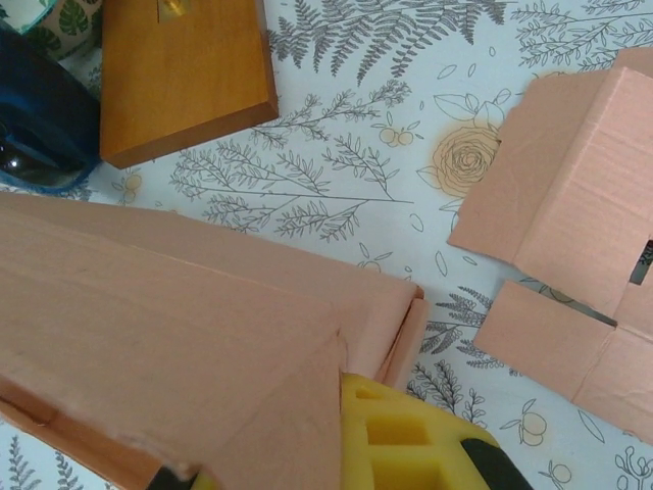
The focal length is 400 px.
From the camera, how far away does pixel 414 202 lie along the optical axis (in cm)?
21.1

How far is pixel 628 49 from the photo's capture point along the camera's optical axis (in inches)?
7.87

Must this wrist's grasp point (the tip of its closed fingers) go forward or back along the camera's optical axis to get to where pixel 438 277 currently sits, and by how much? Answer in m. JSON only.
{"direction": "forward", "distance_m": 0.104}

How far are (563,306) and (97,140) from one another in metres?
0.293

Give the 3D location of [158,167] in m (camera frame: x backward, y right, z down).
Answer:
(-0.264, -0.114, -0.051)

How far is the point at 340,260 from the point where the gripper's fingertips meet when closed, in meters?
0.123

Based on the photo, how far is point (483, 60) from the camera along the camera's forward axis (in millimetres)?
221

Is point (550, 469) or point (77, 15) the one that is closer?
point (550, 469)

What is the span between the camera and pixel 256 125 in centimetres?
25.1

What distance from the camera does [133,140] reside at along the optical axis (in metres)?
0.253

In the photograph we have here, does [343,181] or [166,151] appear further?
[166,151]

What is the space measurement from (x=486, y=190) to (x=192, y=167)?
178mm

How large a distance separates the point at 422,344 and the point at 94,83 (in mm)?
295

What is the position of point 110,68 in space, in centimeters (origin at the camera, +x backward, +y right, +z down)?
(-27.5, -15.3, -12.2)

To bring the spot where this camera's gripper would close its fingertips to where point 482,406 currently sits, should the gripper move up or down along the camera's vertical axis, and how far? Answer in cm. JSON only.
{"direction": "down", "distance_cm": 3.7}

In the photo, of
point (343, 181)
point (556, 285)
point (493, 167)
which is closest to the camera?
point (556, 285)

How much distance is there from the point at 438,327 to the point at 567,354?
55 mm

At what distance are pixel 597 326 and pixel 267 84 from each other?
0.210 meters

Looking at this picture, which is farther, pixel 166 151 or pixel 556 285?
pixel 166 151

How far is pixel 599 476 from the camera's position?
16.0 cm

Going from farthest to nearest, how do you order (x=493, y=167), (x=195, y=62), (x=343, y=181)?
(x=195, y=62)
(x=343, y=181)
(x=493, y=167)

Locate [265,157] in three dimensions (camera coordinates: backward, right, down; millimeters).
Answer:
(-243, -39, -53)

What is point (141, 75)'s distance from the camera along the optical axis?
0.266 m

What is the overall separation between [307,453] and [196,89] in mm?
243

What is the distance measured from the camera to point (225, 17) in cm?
25.8

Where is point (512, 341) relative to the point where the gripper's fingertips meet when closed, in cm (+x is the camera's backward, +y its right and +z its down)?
(-8.5, 8.1, 0.8)

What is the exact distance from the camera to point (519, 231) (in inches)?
6.73
